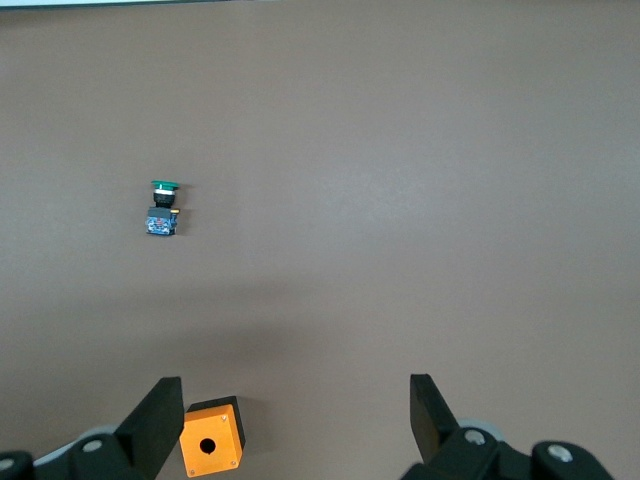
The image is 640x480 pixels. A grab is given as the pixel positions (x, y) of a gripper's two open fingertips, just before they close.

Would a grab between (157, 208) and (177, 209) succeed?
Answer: No

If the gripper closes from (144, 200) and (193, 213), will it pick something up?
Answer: Yes

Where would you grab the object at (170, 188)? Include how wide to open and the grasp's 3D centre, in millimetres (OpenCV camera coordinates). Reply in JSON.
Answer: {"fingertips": [[148, 205], [187, 212]], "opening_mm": 60, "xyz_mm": [-230, -49, 576]}

